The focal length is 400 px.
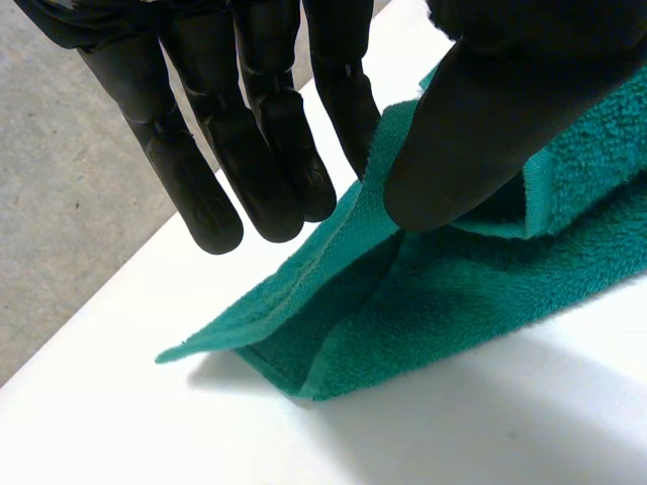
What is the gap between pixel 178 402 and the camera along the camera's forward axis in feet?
0.82

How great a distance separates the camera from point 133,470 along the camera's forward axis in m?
0.23

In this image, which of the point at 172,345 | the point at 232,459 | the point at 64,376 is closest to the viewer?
the point at 232,459

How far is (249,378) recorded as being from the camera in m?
0.23

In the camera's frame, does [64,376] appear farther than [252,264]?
Yes

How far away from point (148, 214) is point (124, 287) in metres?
0.14

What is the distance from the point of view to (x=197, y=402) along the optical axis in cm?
23.9

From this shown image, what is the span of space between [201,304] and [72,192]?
336 mm

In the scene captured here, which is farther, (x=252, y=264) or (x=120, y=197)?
(x=120, y=197)

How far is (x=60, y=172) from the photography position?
0.52m

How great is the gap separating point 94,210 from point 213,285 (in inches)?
12.56

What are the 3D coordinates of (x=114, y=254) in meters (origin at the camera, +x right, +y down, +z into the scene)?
(-0.304, 0.012, 0.573)

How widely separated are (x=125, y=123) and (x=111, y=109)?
0.02 m

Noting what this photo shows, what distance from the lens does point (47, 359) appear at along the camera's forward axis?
1.587 feet

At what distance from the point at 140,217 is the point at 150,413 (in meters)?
0.39

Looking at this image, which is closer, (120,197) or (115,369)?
(115,369)

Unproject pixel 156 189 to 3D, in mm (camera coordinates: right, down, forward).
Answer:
(-250, -84, 587)

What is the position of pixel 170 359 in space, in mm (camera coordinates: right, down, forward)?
(-111, 82, 286)

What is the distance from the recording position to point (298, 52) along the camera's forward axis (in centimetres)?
66.9

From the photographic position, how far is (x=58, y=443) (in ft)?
1.02

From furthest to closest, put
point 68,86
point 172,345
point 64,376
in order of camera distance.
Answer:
point 68,86 → point 64,376 → point 172,345

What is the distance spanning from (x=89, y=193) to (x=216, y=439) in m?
0.46

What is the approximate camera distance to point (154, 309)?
38.3 centimetres
